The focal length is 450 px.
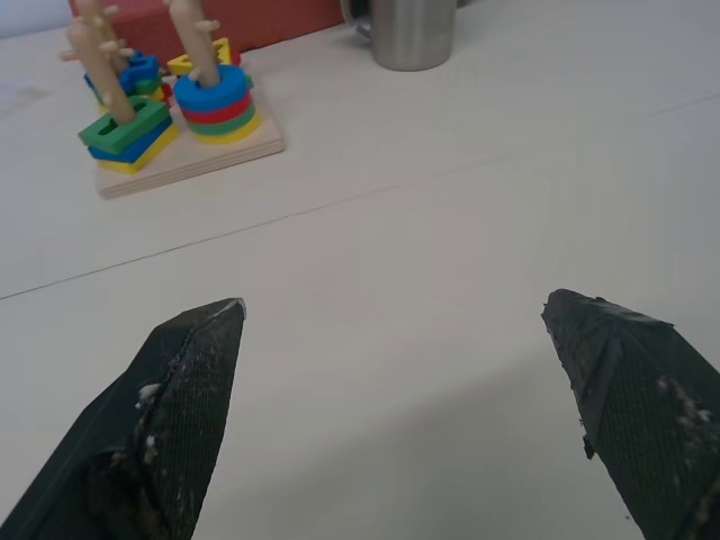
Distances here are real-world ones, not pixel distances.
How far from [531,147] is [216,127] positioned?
0.706 feet

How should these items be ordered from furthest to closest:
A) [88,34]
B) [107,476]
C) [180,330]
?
[88,34] > [180,330] > [107,476]

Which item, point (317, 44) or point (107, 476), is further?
point (317, 44)

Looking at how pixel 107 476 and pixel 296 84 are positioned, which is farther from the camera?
pixel 296 84

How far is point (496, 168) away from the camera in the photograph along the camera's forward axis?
0.928ft

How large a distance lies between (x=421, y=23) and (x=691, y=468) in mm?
364

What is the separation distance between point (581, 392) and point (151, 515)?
0.08 metres

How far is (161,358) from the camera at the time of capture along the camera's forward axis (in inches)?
2.72

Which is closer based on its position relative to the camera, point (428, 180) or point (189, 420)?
point (189, 420)

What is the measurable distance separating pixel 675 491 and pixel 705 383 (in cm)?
1.6

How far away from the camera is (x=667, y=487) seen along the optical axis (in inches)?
2.53

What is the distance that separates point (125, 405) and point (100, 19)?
332mm

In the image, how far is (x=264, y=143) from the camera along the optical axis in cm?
31.2

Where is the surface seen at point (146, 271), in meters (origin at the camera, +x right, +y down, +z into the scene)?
(-0.122, 0.000, 0.253)

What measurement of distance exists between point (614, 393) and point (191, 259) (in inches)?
9.07

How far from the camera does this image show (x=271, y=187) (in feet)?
0.95

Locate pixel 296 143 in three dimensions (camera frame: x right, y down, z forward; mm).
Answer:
(-46, -93, 319)

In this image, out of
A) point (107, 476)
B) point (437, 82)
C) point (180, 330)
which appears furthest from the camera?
point (437, 82)

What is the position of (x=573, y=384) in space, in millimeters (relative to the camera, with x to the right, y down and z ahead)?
(44, 23, 90)

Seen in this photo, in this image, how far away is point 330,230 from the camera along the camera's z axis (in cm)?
26.0

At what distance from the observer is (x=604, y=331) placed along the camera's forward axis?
7.9 cm

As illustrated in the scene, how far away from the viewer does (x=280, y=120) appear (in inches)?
13.37

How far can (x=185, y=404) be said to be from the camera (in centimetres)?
6.9
